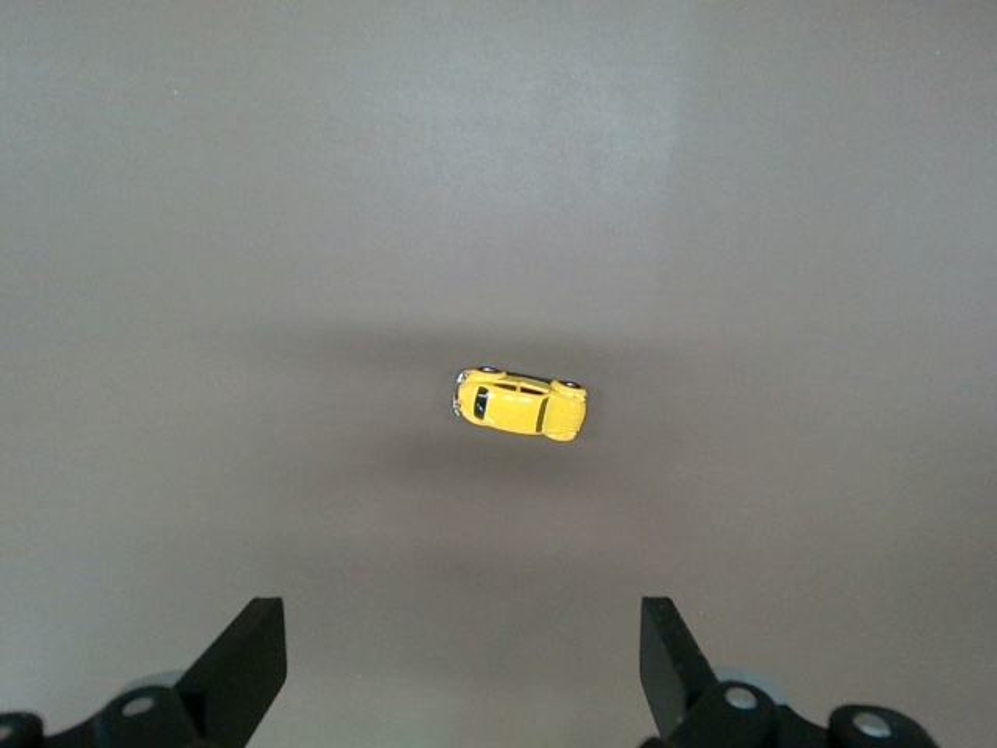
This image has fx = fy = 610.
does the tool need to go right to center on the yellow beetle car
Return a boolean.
True

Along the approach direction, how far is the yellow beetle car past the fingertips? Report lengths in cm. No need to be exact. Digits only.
31

